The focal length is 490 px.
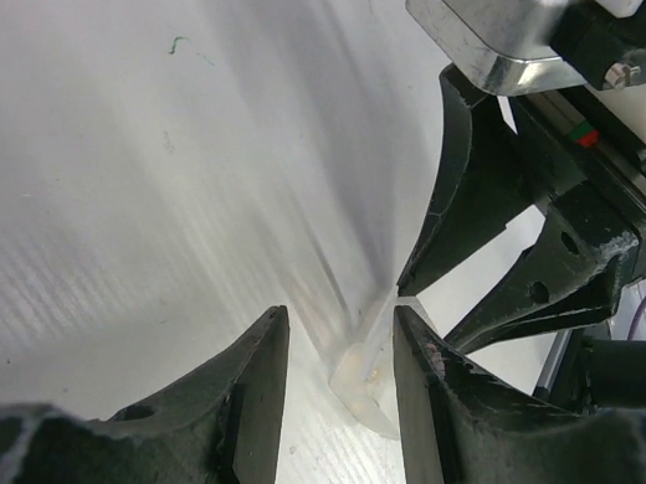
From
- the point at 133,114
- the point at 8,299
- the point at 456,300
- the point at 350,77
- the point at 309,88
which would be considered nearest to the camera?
the point at 8,299

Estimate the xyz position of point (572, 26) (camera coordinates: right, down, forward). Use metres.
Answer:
(0.045, -0.039, 0.086)

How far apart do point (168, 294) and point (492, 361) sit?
242mm

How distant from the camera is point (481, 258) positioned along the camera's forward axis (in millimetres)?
329

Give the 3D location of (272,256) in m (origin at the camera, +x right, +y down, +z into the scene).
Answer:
(-0.020, 0.006, 0.195)

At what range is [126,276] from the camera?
152 millimetres

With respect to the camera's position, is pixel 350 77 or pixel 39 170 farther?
pixel 350 77

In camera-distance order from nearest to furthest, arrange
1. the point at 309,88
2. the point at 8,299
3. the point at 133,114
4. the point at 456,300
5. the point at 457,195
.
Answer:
the point at 8,299 → the point at 133,114 → the point at 457,195 → the point at 309,88 → the point at 456,300

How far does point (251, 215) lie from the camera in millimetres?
190

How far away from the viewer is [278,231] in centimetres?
19.9

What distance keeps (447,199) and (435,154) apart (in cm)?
11.3

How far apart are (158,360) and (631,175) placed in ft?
0.493

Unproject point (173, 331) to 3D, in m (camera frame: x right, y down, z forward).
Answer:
(-0.049, 0.030, 0.161)

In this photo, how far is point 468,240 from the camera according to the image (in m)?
0.220

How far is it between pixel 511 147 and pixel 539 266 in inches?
1.99

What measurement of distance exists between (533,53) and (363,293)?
155 millimetres

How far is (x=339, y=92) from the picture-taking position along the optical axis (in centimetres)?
23.7

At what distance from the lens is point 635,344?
0.409 m

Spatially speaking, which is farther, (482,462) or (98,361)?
(98,361)

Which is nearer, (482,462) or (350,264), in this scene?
(482,462)

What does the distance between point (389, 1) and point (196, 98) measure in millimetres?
157

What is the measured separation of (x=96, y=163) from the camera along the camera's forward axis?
149mm

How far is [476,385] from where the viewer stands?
0.278ft
